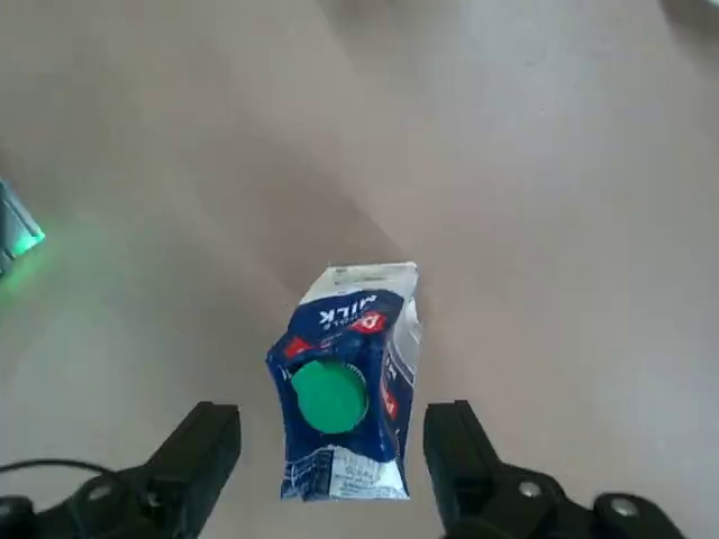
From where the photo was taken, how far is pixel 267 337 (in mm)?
402

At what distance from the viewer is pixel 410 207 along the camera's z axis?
0.352 metres

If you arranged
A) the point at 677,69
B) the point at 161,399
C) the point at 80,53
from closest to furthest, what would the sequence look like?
the point at 677,69 → the point at 80,53 → the point at 161,399

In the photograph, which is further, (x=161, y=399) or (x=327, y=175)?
(x=161, y=399)

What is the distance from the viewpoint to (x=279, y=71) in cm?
33.4

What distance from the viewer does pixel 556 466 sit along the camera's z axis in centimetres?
40.8

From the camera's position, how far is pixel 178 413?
0.441 metres

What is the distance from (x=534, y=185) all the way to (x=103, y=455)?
1.677 ft

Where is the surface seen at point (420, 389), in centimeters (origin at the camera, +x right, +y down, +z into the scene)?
(5.3, 10.6, 40.0)

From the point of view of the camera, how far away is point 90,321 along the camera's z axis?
42.1 centimetres

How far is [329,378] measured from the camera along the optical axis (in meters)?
0.198

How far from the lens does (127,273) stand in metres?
0.401

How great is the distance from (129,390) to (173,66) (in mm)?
312

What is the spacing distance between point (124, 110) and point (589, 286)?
41.0 cm

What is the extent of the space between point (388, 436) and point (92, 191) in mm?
343

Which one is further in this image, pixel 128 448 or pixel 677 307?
pixel 128 448

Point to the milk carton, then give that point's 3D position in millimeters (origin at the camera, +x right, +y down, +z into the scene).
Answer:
(343, 382), at (-9, 49, 197)

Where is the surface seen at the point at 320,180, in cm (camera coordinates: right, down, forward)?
(-3.4, -7.7, 35.5)
